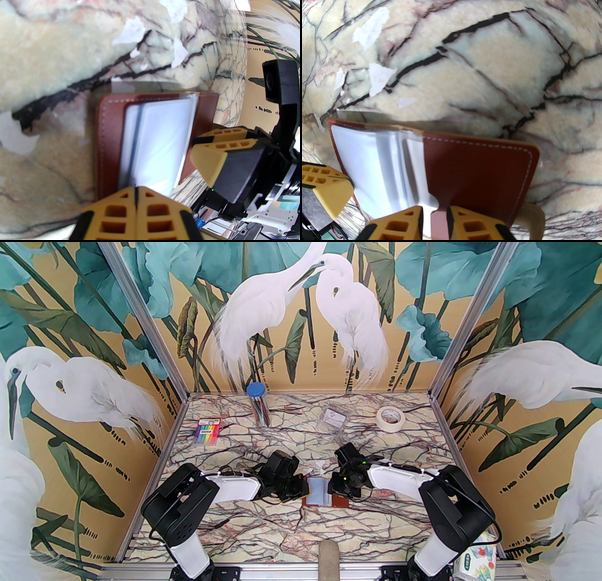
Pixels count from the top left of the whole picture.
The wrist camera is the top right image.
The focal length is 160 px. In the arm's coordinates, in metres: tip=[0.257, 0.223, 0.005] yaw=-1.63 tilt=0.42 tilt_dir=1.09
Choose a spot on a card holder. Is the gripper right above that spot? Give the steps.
Card holder: pixel (480, 171)
Spot straight below the gripper: (440, 199)
Error right in the picture ≈ 0.021 m
Error up in the picture ≈ 0.028 m
Picture right, in the arm's axes = (cos(yaw), sin(yaw)) = (cos(-1.63), sin(-1.63)) = (-0.059, -0.998)
Picture up, in the arm's axes = (-sin(yaw), cos(yaw)) = (0.998, -0.059)
Move = error right × picture right + error up × picture up = 0.021 × (-0.059, -0.998) + 0.028 × (0.998, -0.059) = (0.027, -0.023) m
Target = tip + move = (0.257, 0.223) + (0.027, -0.023) = (0.284, 0.200) m
Length of the move = √(0.027² + (-0.023)²) = 0.035 m
Lined up (within 0.02 m)? 0.035 ≥ 0.02, so no
